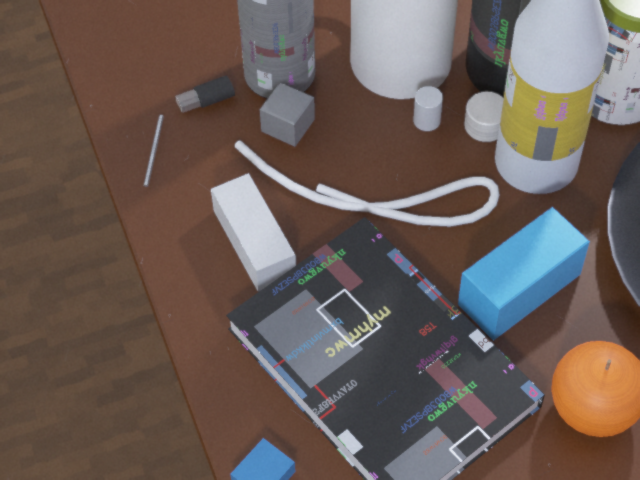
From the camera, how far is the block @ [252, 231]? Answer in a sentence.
That's 96.2 centimetres.
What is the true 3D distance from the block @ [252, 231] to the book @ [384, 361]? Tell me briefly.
About 12.9 centimetres, straight-line.
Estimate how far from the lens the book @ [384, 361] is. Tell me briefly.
Looks like 91.8 centimetres.
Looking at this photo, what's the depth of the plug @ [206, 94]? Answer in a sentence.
The plug @ [206, 94] sits about 104.6 centimetres away.
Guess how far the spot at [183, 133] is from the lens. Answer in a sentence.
Its depth is about 104.2 centimetres.
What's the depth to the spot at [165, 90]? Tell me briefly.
106.3 centimetres from the camera.
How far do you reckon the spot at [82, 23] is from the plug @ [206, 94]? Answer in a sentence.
That's roughly 12.8 centimetres.
